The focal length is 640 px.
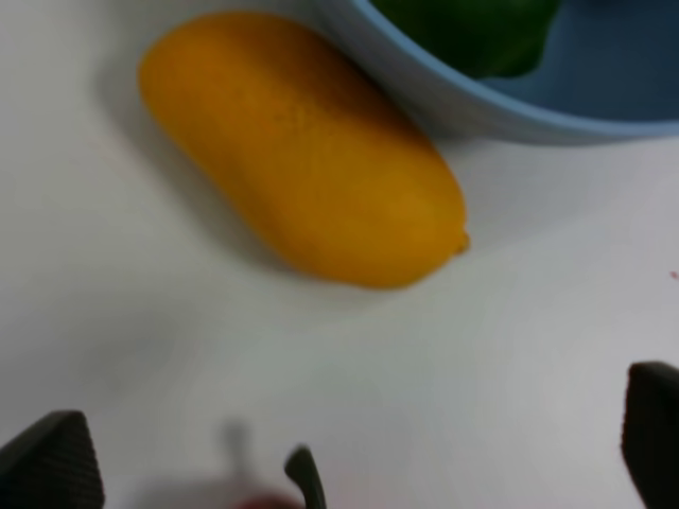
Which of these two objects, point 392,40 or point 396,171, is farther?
point 396,171

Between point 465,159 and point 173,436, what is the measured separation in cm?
13.2

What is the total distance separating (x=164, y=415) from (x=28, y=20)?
131 mm

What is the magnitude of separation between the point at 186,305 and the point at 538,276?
0.393ft

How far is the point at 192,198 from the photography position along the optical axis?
0.21 meters

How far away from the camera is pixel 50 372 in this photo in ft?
0.62

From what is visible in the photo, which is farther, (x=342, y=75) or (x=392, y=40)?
(x=342, y=75)

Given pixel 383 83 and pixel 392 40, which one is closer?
pixel 392 40

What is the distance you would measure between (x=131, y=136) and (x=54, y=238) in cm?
3.9

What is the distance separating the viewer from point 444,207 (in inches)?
7.37

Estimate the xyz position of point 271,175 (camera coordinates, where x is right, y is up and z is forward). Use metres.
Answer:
(-0.021, 0.023, 0.180)

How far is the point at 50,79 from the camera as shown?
0.20 m

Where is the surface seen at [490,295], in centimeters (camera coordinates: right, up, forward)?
(5.0, -1.3, 22.0)

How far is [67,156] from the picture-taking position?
20.0 centimetres

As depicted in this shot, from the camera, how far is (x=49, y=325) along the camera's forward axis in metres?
0.19

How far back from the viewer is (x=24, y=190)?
19.6cm

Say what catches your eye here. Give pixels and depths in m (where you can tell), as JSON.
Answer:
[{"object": "mango", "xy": [302, 147], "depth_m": 0.178}, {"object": "lime", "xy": [467, 27]}]

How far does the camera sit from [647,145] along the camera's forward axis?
243 mm
